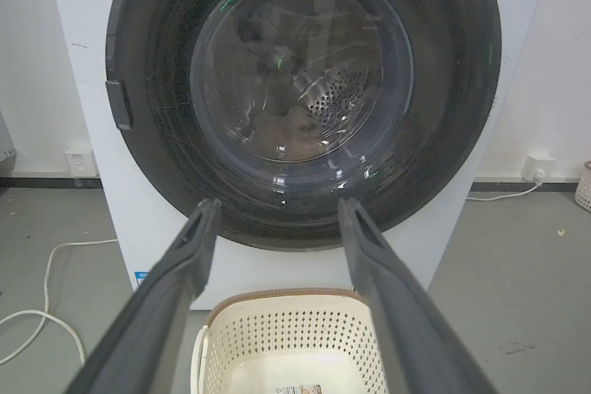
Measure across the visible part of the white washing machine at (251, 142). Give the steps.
Actual size: about 59.7 cm
Edges: (92, 142), (487, 142)
Size in pixels = 487 - 92 = 395 px
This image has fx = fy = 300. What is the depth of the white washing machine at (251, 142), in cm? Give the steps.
Depth = focal length * actual size / size in pixels = 300 * 59.7 / 395 = 45.3 cm
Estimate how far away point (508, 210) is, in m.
1.069
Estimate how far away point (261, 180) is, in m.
0.494
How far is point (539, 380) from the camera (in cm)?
55.9
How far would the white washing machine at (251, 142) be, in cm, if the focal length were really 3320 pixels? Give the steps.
Depth = focal length * actual size / size in pixels = 3320 * 59.7 / 395 = 501.8 cm
